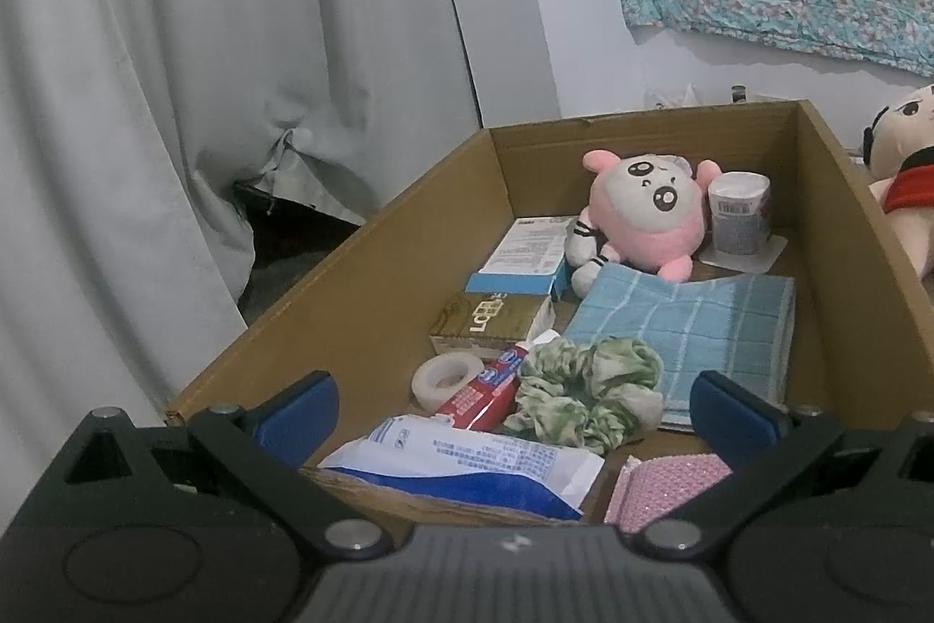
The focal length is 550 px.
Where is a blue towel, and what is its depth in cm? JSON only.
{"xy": [729, 326], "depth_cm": 33.3}
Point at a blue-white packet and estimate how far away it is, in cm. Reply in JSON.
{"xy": [410, 453], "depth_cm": 24.9}
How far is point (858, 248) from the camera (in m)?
0.230
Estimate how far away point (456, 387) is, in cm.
34.8
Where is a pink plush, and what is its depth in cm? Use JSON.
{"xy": [648, 211], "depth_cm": 40.9}
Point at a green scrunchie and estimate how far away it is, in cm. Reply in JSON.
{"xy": [620, 368], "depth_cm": 28.7}
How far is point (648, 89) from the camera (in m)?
1.739
